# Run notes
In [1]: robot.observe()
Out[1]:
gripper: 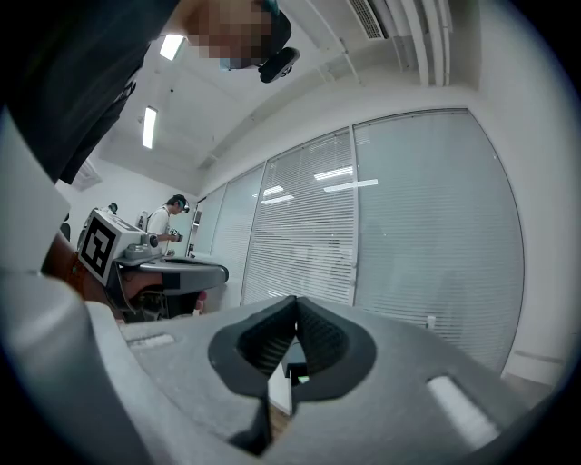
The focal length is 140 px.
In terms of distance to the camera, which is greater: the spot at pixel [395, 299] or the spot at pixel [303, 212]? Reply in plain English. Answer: The spot at pixel [303, 212] is further.
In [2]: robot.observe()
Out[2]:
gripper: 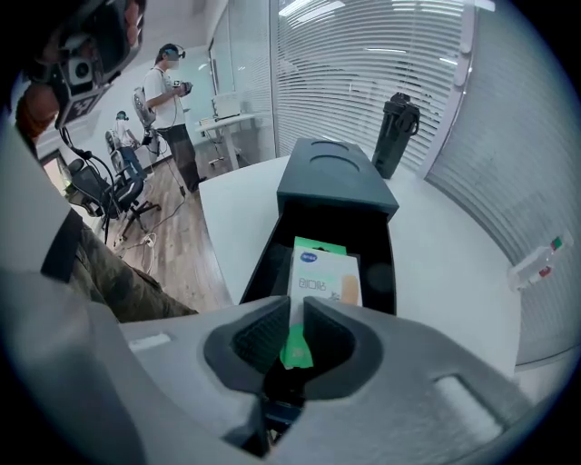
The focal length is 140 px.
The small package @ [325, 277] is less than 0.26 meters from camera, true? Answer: Yes
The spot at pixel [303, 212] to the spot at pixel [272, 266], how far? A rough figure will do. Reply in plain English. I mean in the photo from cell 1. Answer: Somewhere around 0.6 meters.
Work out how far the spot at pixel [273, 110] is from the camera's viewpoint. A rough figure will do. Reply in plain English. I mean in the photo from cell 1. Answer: I'd say 1.9 meters.
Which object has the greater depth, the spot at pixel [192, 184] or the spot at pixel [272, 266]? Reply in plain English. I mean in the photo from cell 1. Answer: The more distant is the spot at pixel [192, 184].
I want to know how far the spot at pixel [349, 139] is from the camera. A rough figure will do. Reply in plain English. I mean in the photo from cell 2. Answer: Maybe 0.5 meters.
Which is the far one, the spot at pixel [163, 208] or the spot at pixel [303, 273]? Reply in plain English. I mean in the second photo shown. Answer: Looks like the spot at pixel [163, 208].
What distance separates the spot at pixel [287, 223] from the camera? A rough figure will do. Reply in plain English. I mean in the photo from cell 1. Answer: Roughly 1.2 meters.
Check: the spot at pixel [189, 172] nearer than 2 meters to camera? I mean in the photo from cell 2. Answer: Yes
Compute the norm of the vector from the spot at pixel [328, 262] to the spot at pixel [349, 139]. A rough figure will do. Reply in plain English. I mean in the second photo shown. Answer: I get 0.7 meters.
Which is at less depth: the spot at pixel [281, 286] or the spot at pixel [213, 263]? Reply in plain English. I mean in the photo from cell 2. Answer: Closer: the spot at pixel [281, 286]
